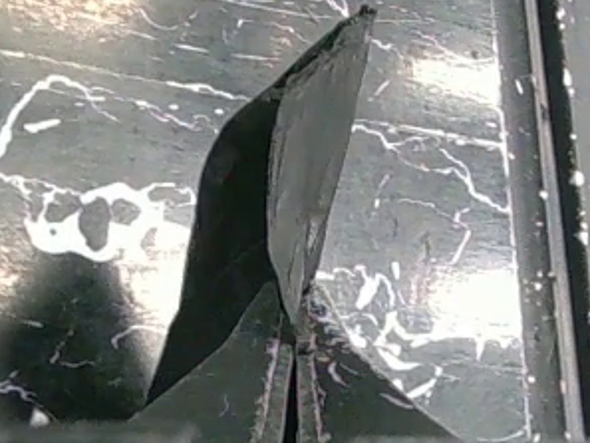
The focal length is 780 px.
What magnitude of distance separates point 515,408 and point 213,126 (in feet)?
0.55

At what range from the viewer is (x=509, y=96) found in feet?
1.18

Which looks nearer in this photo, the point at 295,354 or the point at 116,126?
the point at 295,354

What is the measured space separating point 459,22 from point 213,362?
28.1 centimetres

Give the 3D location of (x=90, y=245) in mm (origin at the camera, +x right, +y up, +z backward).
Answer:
(-65, -8, -247)

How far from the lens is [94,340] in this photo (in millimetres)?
242

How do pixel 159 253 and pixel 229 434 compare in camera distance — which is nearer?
pixel 229 434

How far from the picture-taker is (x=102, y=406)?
0.24 metres

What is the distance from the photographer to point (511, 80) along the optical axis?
1.192 feet

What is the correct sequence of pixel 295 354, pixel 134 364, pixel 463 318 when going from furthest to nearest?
pixel 463 318 → pixel 134 364 → pixel 295 354

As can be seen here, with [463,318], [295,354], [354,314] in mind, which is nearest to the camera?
[295,354]

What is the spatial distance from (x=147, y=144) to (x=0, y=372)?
87mm

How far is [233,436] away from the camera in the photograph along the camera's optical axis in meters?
0.08

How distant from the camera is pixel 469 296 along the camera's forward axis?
1.046 ft

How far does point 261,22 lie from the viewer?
296 millimetres

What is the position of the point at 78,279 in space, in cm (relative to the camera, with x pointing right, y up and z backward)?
(-6.8, -1.8, -24.3)

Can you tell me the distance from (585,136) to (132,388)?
24.8cm

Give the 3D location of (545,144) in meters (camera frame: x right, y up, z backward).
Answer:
(0.120, 0.037, -0.370)

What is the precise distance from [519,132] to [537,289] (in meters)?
0.07

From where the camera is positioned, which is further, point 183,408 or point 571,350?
point 571,350

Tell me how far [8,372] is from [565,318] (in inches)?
9.54

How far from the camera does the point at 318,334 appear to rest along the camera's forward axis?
116mm

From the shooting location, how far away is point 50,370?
234 mm
